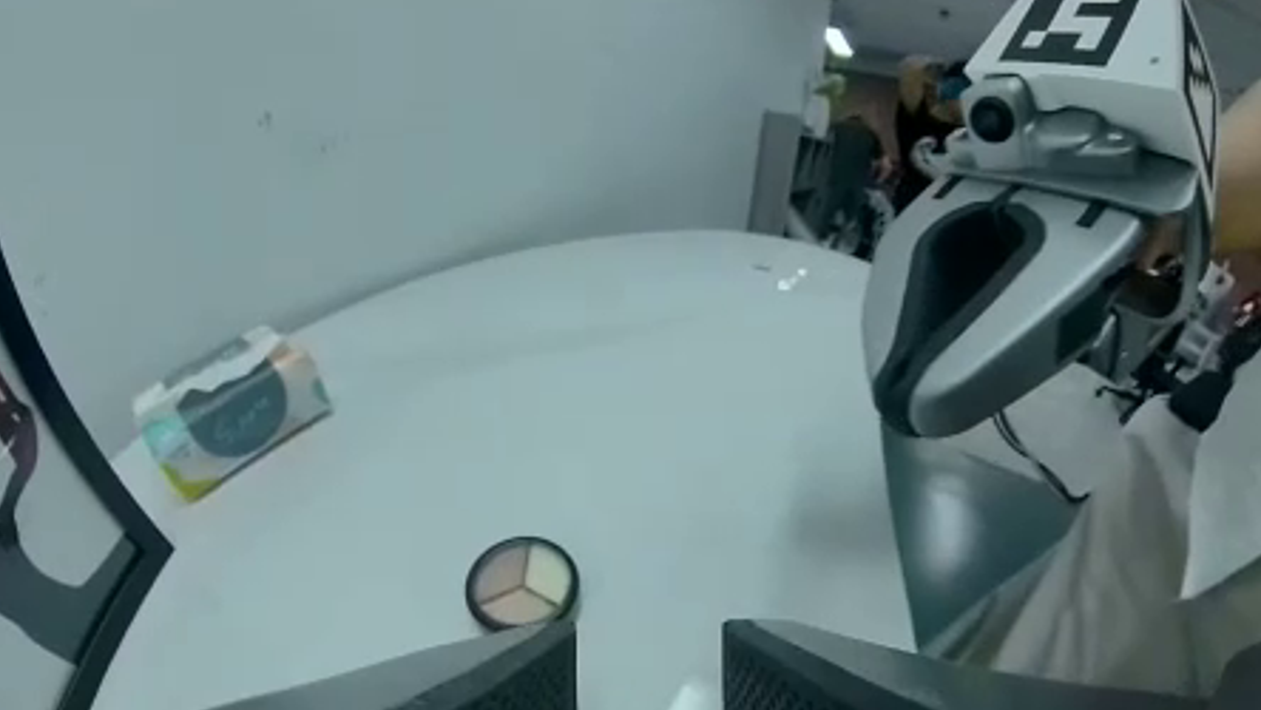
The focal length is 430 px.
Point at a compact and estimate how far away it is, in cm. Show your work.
Pixel: (521, 586)
Edge pixels: (467, 590), (577, 574)
Size in the image = √((577 - 467)² + (590 - 574)²) = 111 px
True size ≈ 4.8 cm
Distance from the camera = focal length · true size / size in the image = 430 · 4.8 / 111 = 18.6 cm
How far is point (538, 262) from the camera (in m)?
0.569
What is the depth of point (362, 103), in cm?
35.6
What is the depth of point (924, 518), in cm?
23.9
